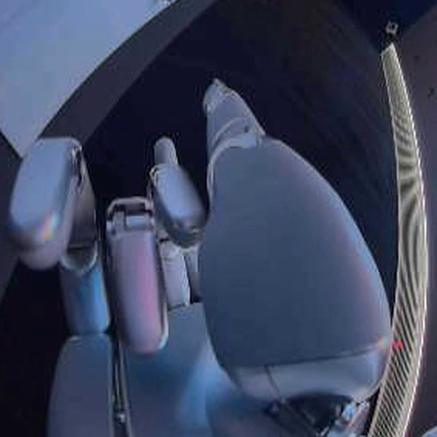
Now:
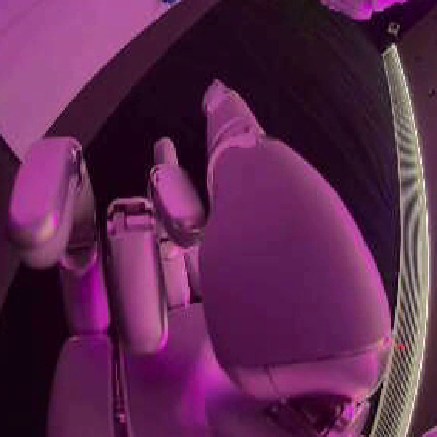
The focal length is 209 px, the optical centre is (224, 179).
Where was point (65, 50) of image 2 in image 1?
[64, 46]
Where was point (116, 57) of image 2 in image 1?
[114, 55]
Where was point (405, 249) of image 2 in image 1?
[404, 248]
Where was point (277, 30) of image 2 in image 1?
[276, 30]
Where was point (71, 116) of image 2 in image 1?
[69, 113]
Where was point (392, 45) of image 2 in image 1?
[391, 45]
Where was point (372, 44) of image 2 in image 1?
[371, 43]
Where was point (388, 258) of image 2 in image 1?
[387, 257]
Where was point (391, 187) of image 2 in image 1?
[389, 187]
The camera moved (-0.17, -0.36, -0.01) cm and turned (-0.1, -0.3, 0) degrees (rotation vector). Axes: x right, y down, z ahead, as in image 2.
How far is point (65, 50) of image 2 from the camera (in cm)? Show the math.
Same point in image 1: (64, 46)
Lens distortion: too large to triangulate
Estimated depth ≈ 13.7 cm
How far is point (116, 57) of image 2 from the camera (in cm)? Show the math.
Same point in image 1: (114, 55)
Lens distortion: too large to triangulate
Estimated depth ≈ 24.0 cm
